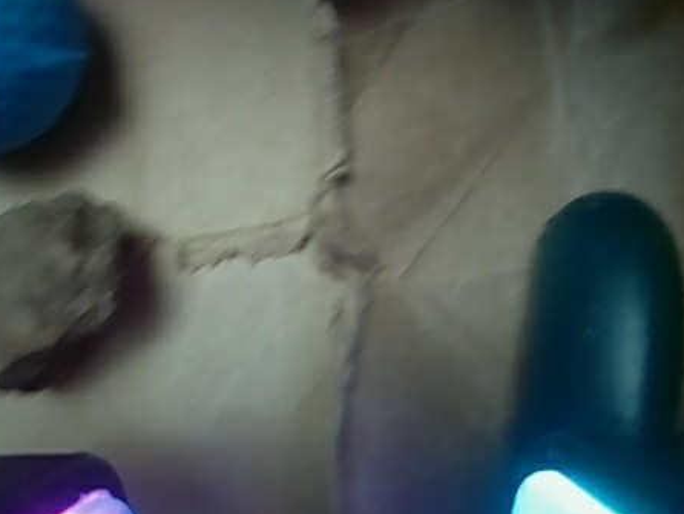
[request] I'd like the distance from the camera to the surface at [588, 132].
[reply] approximately 4.1 inches
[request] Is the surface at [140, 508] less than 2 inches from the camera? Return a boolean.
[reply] false
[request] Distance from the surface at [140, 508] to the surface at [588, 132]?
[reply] approximately 4.6 inches
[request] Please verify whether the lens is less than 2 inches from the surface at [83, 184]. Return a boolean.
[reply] false
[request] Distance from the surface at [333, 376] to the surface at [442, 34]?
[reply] approximately 2.8 inches
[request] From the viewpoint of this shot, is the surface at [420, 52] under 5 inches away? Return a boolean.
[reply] true
